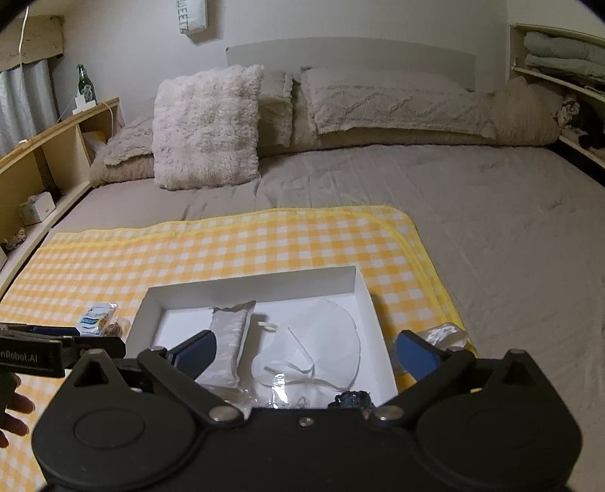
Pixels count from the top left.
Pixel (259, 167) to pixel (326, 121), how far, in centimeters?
About 26.0 centimeters
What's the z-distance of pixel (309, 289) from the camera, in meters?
About 0.402 meters
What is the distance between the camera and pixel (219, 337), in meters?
About 0.335 meters
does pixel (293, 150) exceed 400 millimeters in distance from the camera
Yes
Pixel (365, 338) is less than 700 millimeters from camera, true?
Yes
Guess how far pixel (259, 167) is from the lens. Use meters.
About 0.815 meters
